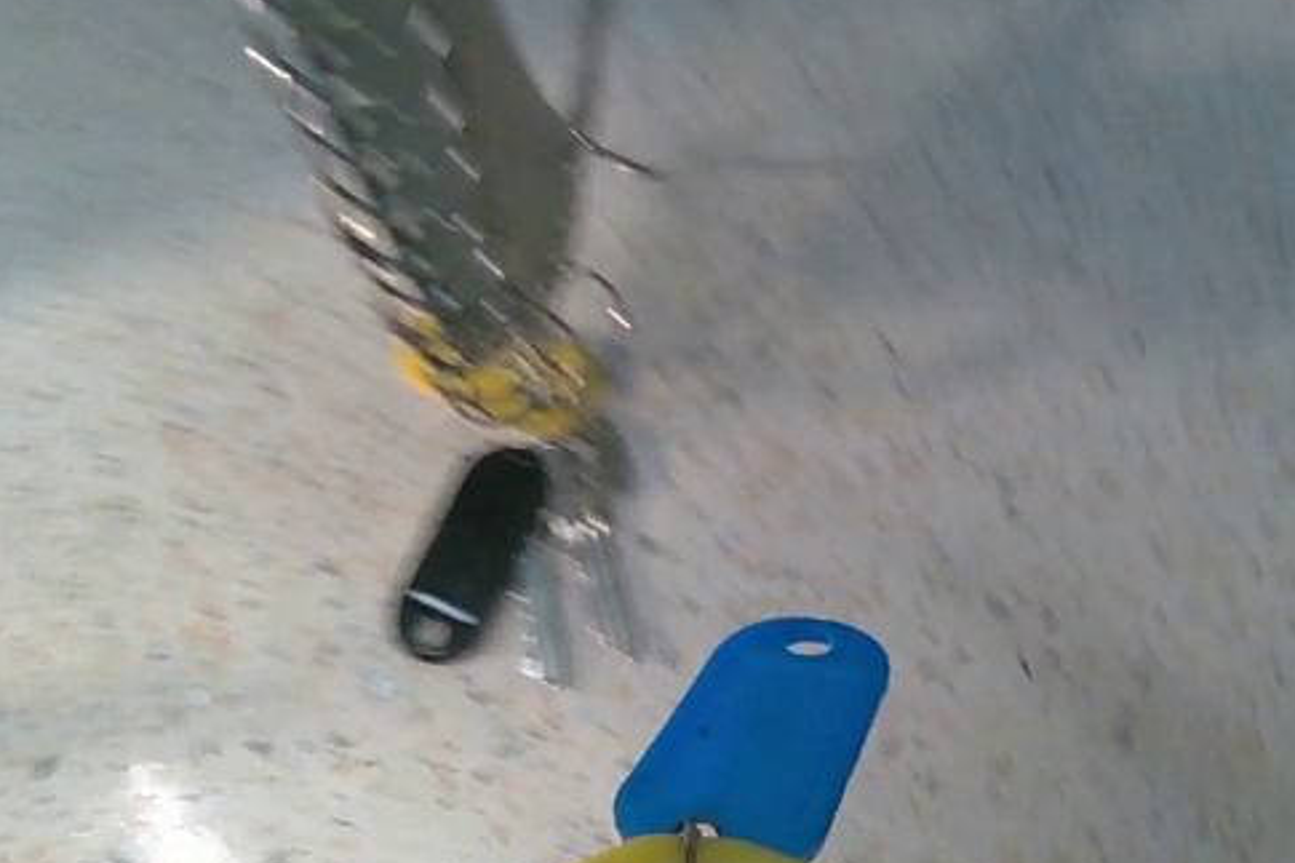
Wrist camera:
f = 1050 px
If a scanner swept across the photo starting from its left edge, which would it reach first, the blue key @ (754, 730) or the yellow key @ (489, 375)?
A. the blue key
B. the yellow key
B
Would it be false to say the blue key @ (754, 730) is to the left of the yellow key @ (489, 375) from the camera's view?
A. yes
B. no
A
If a depth map placed the yellow key @ (489, 375) at the distance where the blue key @ (754, 730) really is, would the mapped distance for the yellow key @ (489, 375) be too high or too low?
A. too low
B. too high
A
In the OpenGL convention, where the camera looks down the negative z axis, which object has the more negative z value, the blue key @ (754, 730) or the yellow key @ (489, 375)?
A. the yellow key
B. the blue key
A
